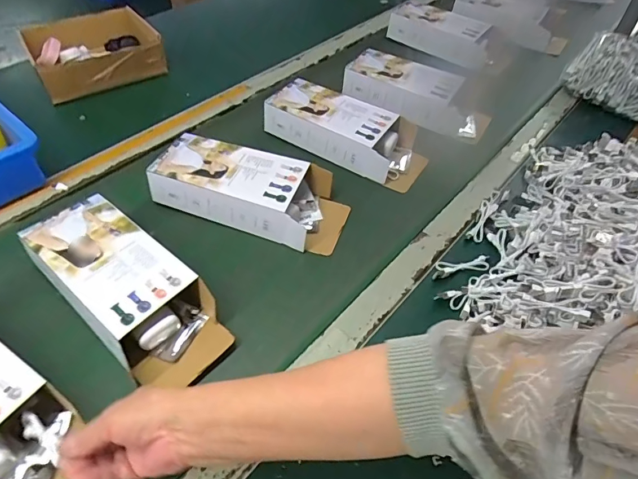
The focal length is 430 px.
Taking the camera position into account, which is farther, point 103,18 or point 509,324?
point 103,18

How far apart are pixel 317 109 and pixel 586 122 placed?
0.49 meters

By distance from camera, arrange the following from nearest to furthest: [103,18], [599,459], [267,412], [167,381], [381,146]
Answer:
[599,459] < [267,412] < [167,381] < [381,146] < [103,18]

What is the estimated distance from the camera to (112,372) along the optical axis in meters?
0.44

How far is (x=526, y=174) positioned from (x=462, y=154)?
10.3cm

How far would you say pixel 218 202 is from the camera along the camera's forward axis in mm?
541

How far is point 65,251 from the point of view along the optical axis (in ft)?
1.52

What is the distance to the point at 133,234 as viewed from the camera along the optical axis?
48.2 centimetres

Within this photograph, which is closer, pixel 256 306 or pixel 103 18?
pixel 256 306

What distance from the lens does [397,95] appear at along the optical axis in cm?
71.1

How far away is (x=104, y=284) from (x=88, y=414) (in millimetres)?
129

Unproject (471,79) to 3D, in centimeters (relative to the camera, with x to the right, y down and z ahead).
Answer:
(31.7, -33.1, 88.4)

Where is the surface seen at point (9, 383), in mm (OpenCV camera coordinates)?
(-268, 125, 370)

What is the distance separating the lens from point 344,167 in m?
0.64

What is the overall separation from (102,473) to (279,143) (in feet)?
1.65

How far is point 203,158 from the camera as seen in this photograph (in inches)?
22.44

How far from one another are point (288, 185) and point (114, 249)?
0.710ft

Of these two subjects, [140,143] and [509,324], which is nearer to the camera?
[509,324]

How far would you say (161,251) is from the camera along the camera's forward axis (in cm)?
46.9

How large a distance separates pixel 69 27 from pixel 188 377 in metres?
0.76

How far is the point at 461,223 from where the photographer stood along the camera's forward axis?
57.3 cm

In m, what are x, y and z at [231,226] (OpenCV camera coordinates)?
(-0.115, -0.017, 0.559)

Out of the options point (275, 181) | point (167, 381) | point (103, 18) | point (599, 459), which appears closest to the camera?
point (599, 459)
